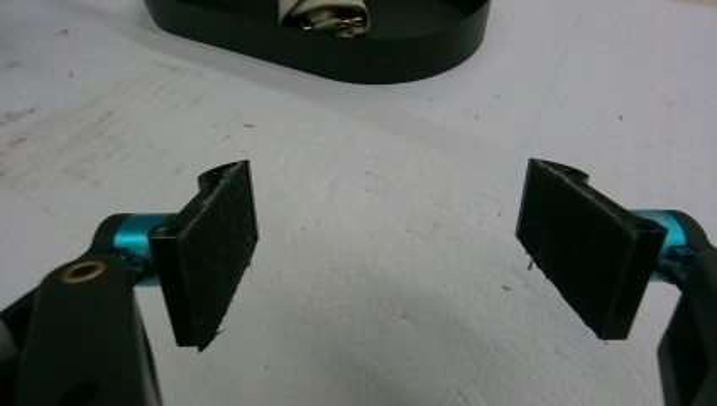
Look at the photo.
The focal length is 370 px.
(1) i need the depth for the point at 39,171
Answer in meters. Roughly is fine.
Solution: 0.20 meters
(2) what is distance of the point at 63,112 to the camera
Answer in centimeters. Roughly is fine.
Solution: 23 centimeters
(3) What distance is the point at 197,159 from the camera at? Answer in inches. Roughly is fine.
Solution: 8 inches
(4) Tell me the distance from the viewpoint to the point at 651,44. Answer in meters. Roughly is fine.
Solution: 0.24 meters
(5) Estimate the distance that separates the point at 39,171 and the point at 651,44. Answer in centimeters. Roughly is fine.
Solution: 38 centimeters
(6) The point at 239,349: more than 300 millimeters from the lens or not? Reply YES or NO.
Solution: NO
